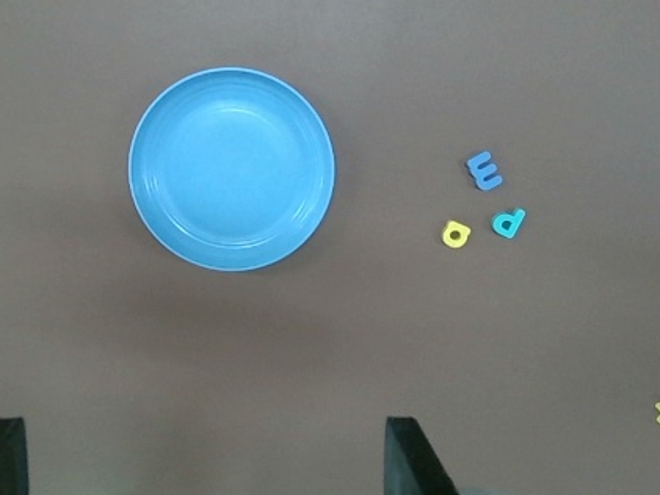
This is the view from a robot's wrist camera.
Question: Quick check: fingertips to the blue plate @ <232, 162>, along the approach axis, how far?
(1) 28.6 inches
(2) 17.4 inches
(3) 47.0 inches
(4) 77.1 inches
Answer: (2) 17.4 inches

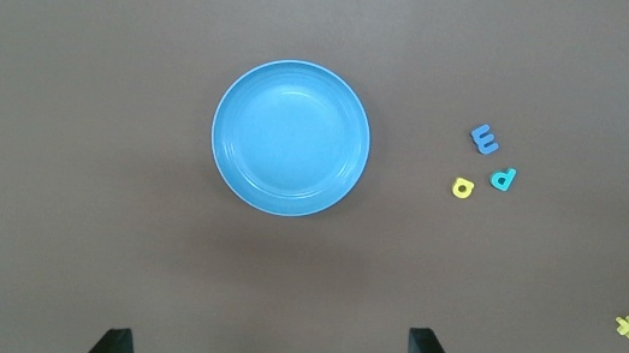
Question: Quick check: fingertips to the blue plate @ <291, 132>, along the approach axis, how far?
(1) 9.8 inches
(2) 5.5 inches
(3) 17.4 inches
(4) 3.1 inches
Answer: (3) 17.4 inches

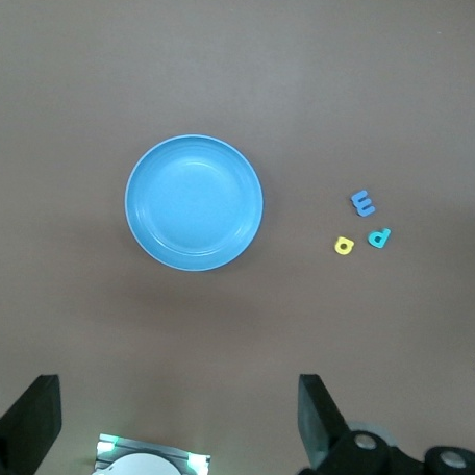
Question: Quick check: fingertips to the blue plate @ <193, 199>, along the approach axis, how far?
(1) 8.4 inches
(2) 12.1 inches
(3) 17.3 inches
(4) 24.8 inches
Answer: (3) 17.3 inches

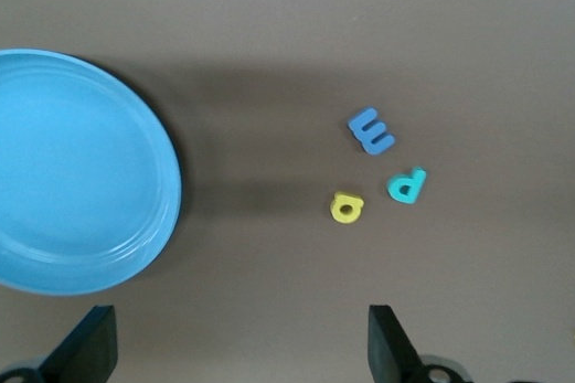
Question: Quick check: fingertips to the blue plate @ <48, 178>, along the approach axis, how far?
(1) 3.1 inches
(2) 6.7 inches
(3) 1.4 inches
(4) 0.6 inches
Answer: (2) 6.7 inches

